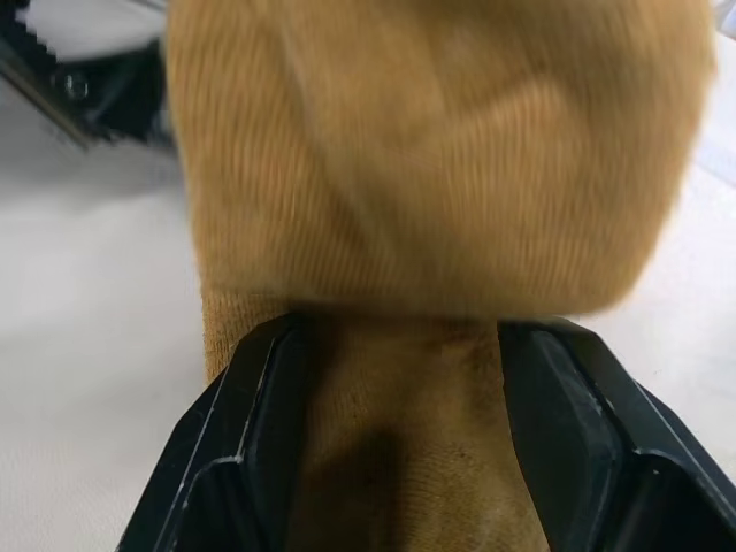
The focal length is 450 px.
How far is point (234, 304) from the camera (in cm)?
8.6
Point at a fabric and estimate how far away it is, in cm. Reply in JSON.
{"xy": [514, 120], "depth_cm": 5.6}
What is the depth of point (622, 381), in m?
0.064
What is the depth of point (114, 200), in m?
0.129
